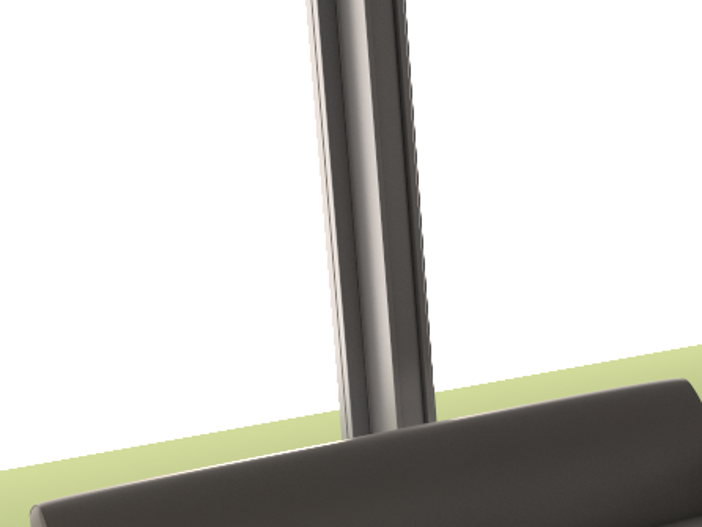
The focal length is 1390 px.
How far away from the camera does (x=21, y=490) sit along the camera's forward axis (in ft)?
20.6

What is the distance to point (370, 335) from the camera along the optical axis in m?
3.84

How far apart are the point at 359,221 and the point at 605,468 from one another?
0.94m

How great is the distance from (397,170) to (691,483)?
1.15 m

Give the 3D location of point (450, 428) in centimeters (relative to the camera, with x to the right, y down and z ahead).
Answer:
(25, 41, 342)

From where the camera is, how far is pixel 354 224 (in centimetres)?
385

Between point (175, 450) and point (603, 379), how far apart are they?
96.2 inches

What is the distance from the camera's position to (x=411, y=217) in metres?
3.77

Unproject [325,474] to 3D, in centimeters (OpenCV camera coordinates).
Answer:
(-6, 49, 322)

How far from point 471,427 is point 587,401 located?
0.37 m

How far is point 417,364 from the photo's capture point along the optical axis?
150 inches

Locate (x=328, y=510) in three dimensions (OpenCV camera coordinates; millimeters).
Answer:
(-52, 564, 3179)

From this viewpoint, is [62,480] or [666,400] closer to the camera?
[666,400]

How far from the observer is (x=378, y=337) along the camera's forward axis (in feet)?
12.5

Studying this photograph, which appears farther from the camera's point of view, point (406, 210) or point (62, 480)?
point (62, 480)

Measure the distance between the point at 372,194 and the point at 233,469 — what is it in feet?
3.03

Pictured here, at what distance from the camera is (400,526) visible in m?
3.24

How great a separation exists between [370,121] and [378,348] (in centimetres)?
61

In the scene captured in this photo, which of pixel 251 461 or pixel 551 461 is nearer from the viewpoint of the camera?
pixel 251 461

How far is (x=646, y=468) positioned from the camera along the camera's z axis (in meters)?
3.58

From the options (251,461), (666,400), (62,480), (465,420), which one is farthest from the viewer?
(62,480)

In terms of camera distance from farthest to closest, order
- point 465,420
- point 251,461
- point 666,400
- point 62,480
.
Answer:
point 62,480, point 666,400, point 465,420, point 251,461

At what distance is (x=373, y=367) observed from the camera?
3.85 metres
